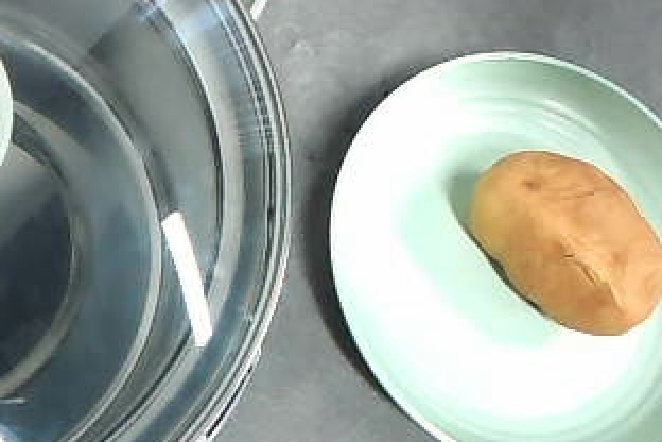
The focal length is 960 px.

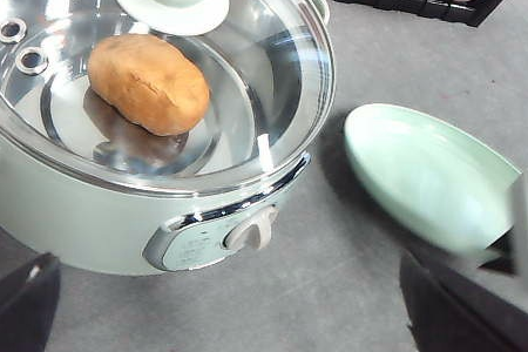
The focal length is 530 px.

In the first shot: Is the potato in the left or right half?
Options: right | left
right
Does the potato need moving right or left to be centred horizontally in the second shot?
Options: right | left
right
